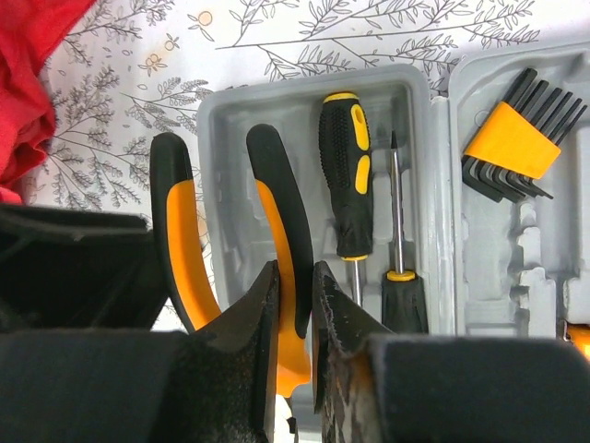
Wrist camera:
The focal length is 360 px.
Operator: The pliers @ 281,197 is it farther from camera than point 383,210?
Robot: No
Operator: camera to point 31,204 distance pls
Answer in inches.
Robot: 10.1 inches
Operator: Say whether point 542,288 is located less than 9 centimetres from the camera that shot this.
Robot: No
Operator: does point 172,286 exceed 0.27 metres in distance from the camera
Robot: No
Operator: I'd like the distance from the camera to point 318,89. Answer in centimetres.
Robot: 17.6 centimetres
